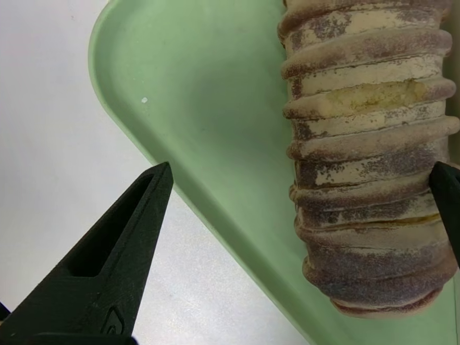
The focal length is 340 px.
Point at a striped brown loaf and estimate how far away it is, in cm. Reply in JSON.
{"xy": [368, 46], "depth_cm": 11.2}
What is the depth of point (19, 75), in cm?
17.0
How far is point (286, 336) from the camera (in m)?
0.191
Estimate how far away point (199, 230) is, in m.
0.181
